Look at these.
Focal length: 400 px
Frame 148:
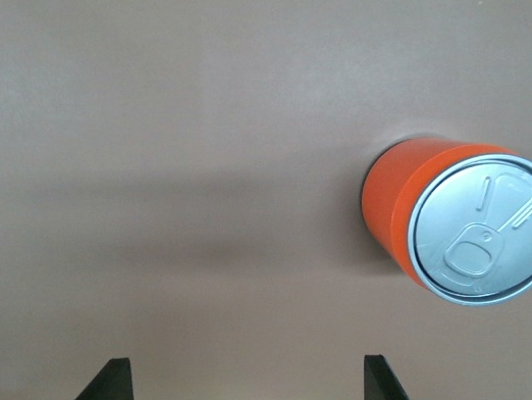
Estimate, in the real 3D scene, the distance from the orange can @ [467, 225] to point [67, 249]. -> approx. 23.1 in
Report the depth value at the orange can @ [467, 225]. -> approx. 16.1 in
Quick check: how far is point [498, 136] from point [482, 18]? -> approx. 6.5 in
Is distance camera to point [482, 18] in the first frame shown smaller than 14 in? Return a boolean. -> false
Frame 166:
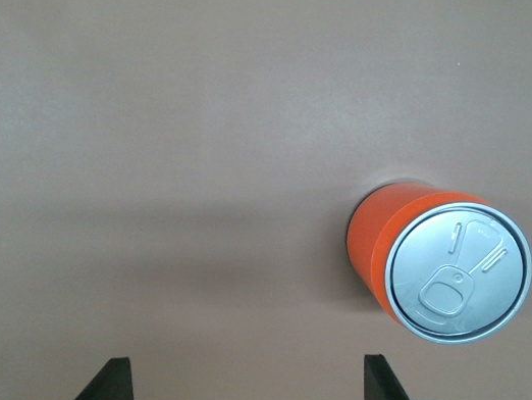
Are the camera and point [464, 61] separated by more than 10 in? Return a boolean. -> true
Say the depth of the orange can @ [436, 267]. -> approx. 17.3 in
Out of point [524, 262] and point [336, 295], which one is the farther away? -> point [336, 295]
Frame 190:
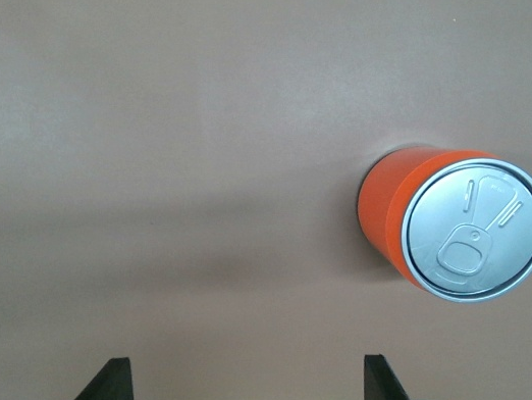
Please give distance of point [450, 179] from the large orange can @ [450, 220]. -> approx. 1.9 in
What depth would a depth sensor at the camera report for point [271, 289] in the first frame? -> approx. 25.2 in
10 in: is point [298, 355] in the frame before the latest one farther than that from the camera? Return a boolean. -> true
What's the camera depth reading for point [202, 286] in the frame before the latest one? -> approx. 25.8 in
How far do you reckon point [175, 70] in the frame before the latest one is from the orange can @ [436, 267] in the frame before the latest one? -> approx. 18.3 in
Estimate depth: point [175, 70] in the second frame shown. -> approx. 24.3 in
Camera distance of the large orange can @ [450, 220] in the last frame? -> approx. 17.2 in
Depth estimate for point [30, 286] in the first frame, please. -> approx. 26.0 in
